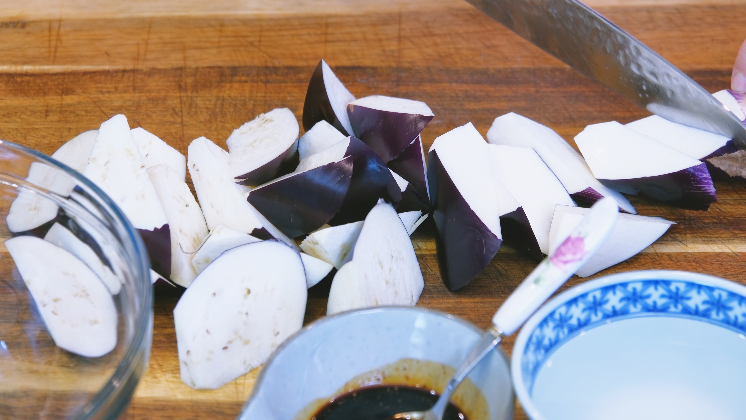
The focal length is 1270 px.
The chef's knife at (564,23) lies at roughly 22.5 in from the camera.
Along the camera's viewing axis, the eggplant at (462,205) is 19.3 in out.
